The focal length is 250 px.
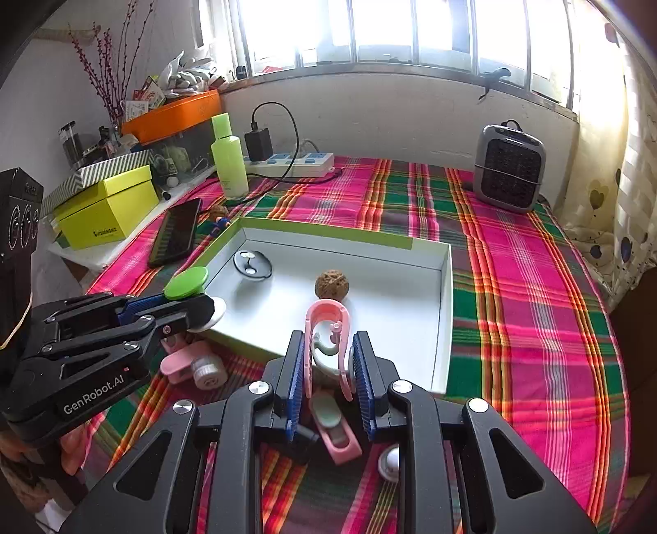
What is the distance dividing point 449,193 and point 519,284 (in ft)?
0.684

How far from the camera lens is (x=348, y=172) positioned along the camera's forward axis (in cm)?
44.5

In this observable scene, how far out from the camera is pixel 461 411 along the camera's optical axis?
66 millimetres

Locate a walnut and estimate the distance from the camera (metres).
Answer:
[331, 284], 0.214 metres

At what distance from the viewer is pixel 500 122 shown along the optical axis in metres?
0.394

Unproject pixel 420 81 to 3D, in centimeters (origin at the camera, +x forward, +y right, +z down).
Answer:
(40.5, 20.6, -42.5)

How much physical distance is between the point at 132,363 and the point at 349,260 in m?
0.222

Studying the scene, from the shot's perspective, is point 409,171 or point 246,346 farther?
point 409,171

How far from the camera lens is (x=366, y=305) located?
0.223m

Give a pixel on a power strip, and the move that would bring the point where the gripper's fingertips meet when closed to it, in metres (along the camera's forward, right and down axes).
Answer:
(299, 163), offset (0.309, -0.051, -0.246)

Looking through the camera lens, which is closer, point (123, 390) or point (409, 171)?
point (123, 390)

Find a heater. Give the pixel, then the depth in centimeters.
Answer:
(509, 169), 28.1 centimeters

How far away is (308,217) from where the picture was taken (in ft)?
1.104

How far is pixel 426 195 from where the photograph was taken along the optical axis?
368 millimetres

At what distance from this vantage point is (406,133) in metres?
0.501

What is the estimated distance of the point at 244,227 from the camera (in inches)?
11.72

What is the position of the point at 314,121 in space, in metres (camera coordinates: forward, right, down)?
(0.542, -0.029, -0.382)

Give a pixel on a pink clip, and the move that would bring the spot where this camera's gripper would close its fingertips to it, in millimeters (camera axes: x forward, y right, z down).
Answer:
(327, 316), offset (-7, -1, -17)

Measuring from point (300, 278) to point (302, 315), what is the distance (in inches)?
1.79

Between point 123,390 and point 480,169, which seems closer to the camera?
point 123,390

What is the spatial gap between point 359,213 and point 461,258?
0.144m
